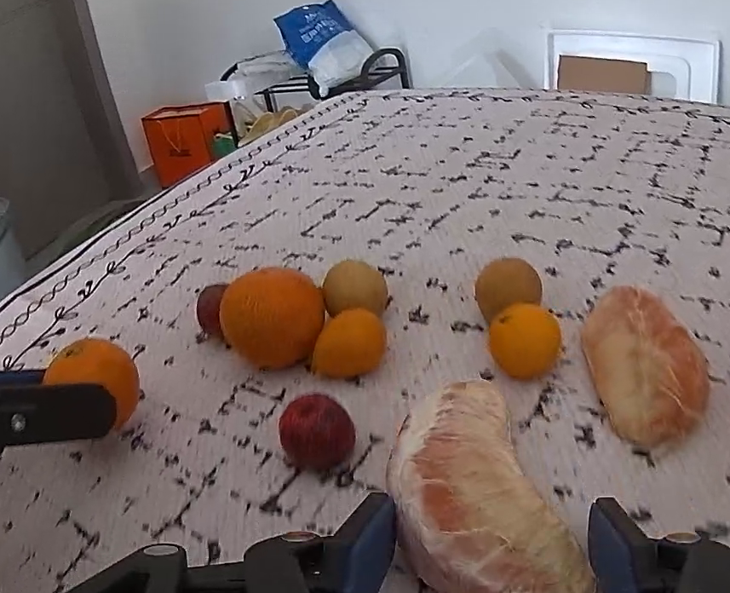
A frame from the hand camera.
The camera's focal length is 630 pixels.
For pixel (103, 267) versus pixel (85, 161), closer to the camera is pixel (103, 267).
Between pixel (135, 234) and pixel (71, 206), the more distant from the lens is pixel (71, 206).
By my estimate, pixel (441, 222) is 0.31 m from the camera.
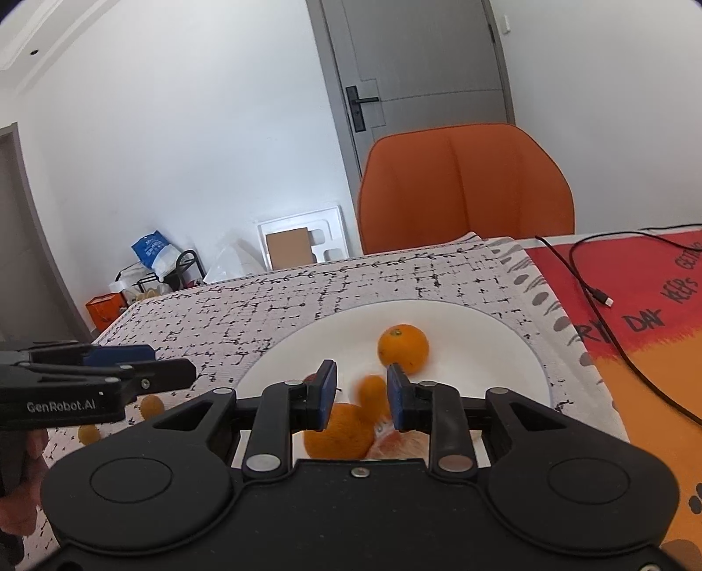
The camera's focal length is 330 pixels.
For pixel (263, 174) versus pixel (603, 180), closer to the camera is pixel (603, 180).
Between pixel (393, 205) and pixel (295, 253), the more distant from the lens is pixel (295, 253).
By my estimate, pixel (161, 277) is 1.66 m from the camera.
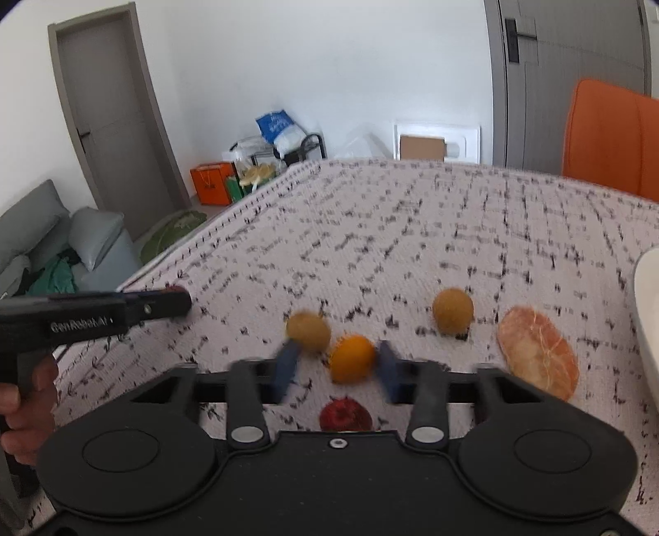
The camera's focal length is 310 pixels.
For pixel (204, 219) versus pixel (502, 133), closer to the camera is pixel (502, 133).
Between pixel (154, 306) and pixel (251, 223), the more distant from the lens is pixel (251, 223).
By my estimate, pixel (380, 227) is 0.28 m from the camera.
